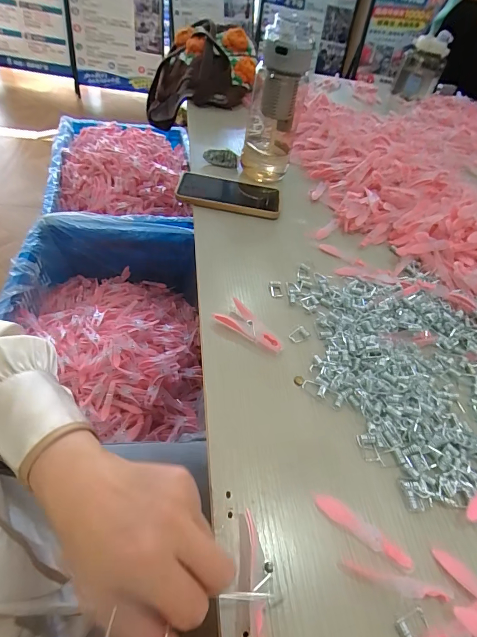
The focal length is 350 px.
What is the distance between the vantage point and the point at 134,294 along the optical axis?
3.242 feet

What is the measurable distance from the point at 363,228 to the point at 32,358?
1.525 feet

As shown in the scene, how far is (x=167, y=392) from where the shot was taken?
75.4 centimetres

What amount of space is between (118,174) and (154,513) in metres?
1.13

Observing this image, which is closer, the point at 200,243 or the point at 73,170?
the point at 200,243

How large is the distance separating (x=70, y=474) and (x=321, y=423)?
0.21m

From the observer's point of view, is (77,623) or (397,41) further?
(397,41)

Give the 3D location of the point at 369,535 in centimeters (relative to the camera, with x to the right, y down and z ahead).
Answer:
(10.0, 16.6, 26.3)

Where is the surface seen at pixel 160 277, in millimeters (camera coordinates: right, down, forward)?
(-249, -129, 1120)

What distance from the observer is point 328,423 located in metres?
0.33

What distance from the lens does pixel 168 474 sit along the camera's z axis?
23.5 cm

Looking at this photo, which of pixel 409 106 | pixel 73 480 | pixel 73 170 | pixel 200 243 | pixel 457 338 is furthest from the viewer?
pixel 73 170

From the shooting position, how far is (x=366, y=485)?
29.5cm

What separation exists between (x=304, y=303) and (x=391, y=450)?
18.4 cm

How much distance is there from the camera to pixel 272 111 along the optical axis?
0.52 metres

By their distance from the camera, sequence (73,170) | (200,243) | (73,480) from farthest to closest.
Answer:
(73,170), (200,243), (73,480)

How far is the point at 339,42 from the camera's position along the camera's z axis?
6.660ft

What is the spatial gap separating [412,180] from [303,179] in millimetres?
180

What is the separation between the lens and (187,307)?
108.0 centimetres

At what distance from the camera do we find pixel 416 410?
0.33m

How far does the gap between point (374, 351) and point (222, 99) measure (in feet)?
2.18

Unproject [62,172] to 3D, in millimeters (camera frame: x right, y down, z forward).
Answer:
(-564, -466, 1139)

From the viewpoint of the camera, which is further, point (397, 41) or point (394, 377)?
point (397, 41)
